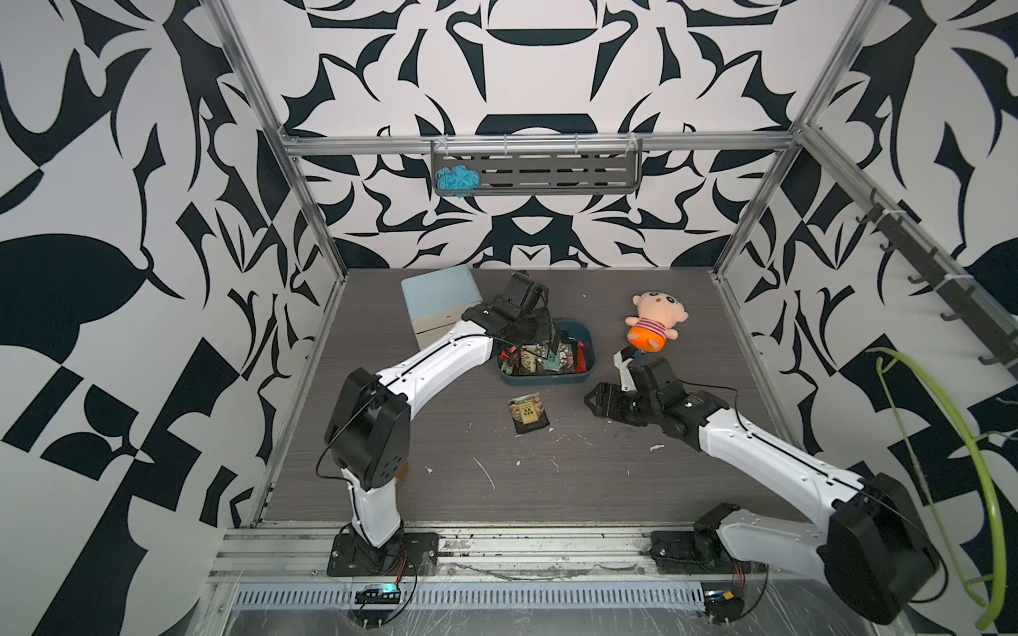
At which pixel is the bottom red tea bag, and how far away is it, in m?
(580, 368), 0.996 m
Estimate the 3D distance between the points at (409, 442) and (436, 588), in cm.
38.7
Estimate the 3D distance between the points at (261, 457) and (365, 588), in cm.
37.8
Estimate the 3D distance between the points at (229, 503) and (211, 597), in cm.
15.3
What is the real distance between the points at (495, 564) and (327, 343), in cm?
68.3
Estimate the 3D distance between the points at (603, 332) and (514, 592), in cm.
60.2
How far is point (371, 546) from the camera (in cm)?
62.3
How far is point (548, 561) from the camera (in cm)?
75.0
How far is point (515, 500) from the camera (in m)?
0.819
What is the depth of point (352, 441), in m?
0.492
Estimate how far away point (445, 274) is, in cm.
99.3
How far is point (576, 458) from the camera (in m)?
0.874
